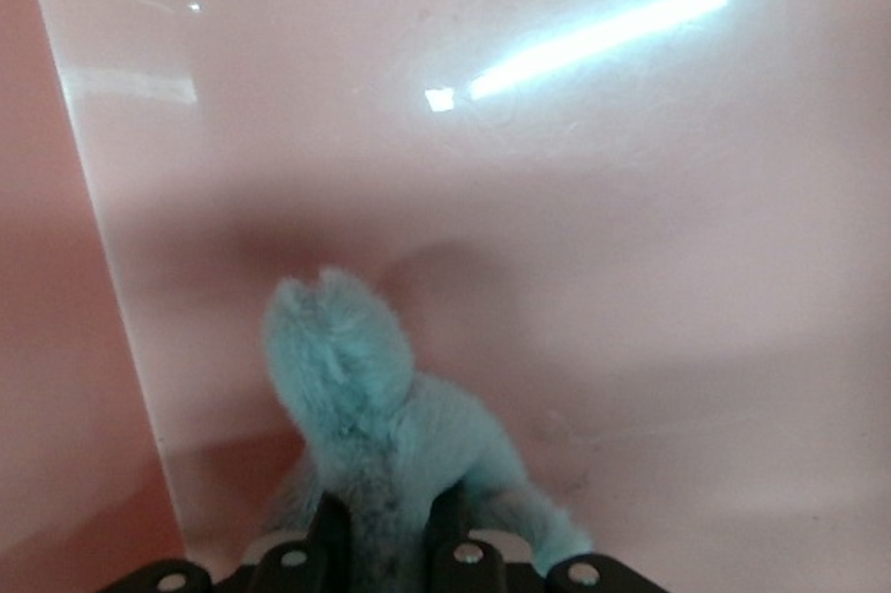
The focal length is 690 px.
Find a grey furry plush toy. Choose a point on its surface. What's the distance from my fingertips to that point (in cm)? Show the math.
Where the fingertips would meet: pixel (396, 502), depth ≈ 16.4 cm
Grey furry plush toy: pixel (392, 435), depth ≈ 14.1 cm
Ahead = object depth - fingertip depth = 14.1 - 16.4 = -2.3 cm
Right of the fingertips ≈ 0.1 cm
Down from the fingertips ≈ -2.2 cm
Distance = sqrt(ahead^2 + right^2 + down^2) = sqrt((-2.3)^2 + 0.1^2 + (-2.2)^2) = 3.2 cm
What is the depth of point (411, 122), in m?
0.170
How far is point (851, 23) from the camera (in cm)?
16.1
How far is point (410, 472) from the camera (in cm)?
13.7
